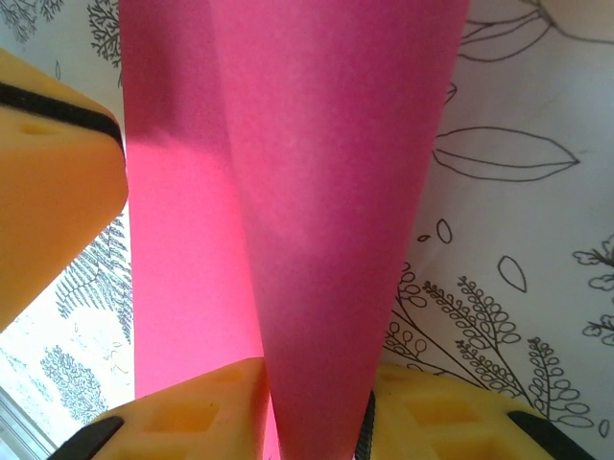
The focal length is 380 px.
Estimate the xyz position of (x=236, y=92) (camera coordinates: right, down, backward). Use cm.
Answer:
(-1.3, -2.3, -6.4)

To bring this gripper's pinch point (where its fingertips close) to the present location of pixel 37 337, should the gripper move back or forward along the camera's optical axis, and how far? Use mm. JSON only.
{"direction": "forward", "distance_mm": 93}

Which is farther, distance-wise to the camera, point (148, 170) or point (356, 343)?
point (148, 170)

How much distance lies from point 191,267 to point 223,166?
1.32 inches

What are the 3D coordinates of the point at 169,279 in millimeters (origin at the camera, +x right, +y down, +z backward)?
(-41, 15, -110)

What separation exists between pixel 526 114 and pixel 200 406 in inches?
2.90

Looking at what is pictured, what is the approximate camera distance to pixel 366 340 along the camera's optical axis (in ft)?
0.22

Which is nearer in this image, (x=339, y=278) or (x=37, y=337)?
(x=339, y=278)

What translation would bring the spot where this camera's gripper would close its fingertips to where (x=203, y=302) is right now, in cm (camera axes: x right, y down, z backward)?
(-3.1, -1.5, -1.3)

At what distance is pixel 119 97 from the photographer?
95 millimetres

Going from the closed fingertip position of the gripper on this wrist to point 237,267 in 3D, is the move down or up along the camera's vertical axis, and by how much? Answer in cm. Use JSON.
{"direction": "up", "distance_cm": 2.6}

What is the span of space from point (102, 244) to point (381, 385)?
0.331 ft

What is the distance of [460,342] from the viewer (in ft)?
0.24

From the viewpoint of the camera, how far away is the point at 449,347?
7.4cm

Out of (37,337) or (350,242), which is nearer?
(350,242)

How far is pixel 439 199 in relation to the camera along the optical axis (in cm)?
6.5

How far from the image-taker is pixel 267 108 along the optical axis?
5.8cm

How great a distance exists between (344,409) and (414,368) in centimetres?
1.8

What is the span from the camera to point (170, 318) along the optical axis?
117 millimetres

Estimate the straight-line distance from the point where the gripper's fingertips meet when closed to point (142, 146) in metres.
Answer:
0.07

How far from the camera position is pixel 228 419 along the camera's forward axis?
0.06 meters

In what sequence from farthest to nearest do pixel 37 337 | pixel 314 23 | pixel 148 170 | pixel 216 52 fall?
pixel 37 337 → pixel 148 170 → pixel 216 52 → pixel 314 23

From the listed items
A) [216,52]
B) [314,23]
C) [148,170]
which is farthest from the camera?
[148,170]

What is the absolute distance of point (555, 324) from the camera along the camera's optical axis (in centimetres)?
6.3

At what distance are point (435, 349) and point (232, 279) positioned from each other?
0.168 feet

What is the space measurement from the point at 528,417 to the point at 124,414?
0.222ft

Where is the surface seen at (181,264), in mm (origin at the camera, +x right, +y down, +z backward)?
(-36, 10, -105)
